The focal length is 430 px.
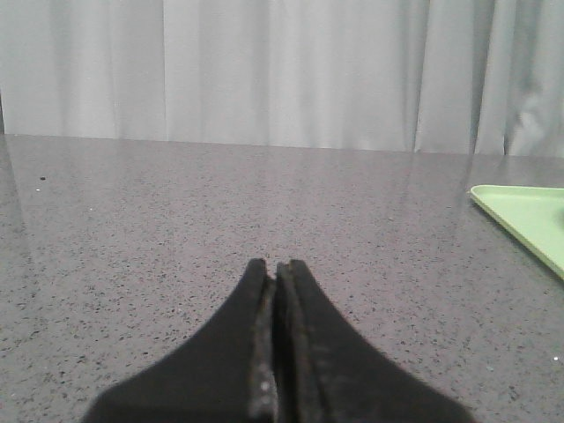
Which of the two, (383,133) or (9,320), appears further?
(383,133)

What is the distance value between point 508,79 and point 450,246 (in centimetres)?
47.8

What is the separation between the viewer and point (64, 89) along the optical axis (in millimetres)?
742

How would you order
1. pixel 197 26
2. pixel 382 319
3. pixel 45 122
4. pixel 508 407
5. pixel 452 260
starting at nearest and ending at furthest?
pixel 508 407 → pixel 382 319 → pixel 452 260 → pixel 197 26 → pixel 45 122

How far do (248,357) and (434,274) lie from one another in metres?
0.314

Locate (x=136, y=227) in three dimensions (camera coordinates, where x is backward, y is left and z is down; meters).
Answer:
(-0.416, 0.140, 0.032)

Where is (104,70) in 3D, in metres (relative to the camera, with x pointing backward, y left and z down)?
(-0.730, 0.297, -0.205)

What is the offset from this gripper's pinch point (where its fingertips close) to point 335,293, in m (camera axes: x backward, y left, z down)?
(-0.202, -0.039, 0.040)

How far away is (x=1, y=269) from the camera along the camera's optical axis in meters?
0.334

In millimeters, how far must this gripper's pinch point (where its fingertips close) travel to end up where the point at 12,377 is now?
191

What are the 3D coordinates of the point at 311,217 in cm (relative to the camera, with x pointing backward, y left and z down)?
(-45.6, -3.1, 2.5)

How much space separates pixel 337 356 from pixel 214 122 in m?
0.721

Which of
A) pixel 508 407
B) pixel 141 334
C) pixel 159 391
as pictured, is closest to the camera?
pixel 159 391

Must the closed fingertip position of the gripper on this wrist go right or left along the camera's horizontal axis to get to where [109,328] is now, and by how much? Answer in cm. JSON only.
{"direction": "left", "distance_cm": 10.7}

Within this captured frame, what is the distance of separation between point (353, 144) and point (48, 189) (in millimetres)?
499

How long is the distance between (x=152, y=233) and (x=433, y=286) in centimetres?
24.7

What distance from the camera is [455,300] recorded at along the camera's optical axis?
1.039ft

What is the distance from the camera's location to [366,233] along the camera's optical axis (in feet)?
1.384

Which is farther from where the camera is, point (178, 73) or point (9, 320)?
point (178, 73)

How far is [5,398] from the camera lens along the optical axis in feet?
0.707

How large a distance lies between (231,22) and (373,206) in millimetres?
410

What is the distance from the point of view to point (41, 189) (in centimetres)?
51.0

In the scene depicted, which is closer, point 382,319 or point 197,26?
point 382,319

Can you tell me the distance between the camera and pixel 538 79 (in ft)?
2.432

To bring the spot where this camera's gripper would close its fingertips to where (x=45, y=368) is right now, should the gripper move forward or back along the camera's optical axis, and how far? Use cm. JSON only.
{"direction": "forward", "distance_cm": 12.0}

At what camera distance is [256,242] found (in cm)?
39.2

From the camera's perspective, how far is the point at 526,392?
0.233 metres
